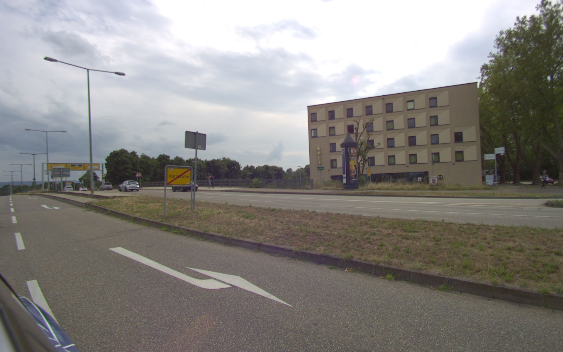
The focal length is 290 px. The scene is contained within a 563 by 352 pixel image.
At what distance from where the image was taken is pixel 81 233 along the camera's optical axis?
27.4 ft

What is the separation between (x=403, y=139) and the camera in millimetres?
46068

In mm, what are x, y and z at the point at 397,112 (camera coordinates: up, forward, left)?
(9627, 46449, -19099)

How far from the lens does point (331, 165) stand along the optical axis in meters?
50.8

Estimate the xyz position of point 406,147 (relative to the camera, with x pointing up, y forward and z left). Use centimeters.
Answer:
(415, 4592, -2026)

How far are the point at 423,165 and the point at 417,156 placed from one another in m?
1.64

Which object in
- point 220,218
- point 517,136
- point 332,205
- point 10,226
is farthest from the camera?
point 517,136

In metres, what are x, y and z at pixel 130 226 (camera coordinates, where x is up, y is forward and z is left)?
(-1.63, 9.46, 4.74)

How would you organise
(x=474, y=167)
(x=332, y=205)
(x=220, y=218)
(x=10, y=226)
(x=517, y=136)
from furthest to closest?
(x=517, y=136)
(x=474, y=167)
(x=332, y=205)
(x=10, y=226)
(x=220, y=218)

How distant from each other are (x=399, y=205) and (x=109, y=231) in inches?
447

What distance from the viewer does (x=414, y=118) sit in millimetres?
45551

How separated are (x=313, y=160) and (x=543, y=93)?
103 feet

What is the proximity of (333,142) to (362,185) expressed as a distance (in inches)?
771

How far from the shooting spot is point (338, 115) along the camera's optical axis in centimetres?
5016

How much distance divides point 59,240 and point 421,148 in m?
47.1

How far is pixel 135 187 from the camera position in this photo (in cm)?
3787

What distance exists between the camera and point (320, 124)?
5139 centimetres

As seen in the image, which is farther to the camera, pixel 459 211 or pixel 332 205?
pixel 332 205

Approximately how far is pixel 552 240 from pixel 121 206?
49.4 ft

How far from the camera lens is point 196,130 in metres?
10.6

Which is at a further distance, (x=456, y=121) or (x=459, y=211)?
(x=456, y=121)

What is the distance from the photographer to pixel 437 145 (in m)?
44.2
